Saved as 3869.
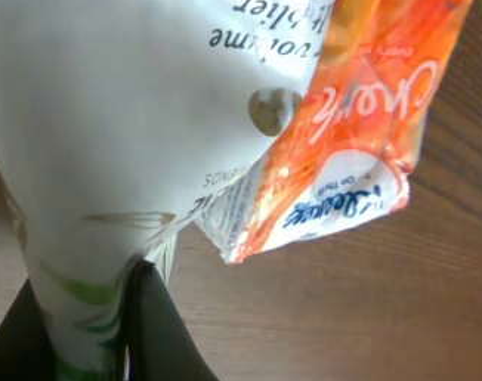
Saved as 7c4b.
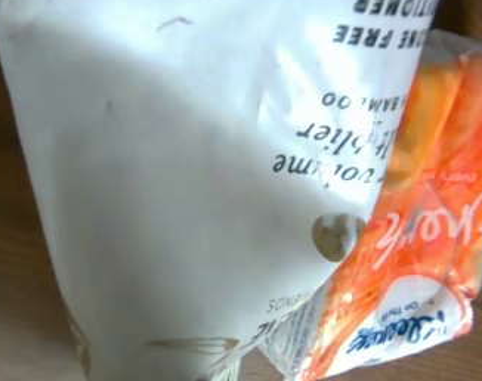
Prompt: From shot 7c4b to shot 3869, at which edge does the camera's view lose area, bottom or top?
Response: Top

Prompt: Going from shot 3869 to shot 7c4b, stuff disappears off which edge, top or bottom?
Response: Bottom

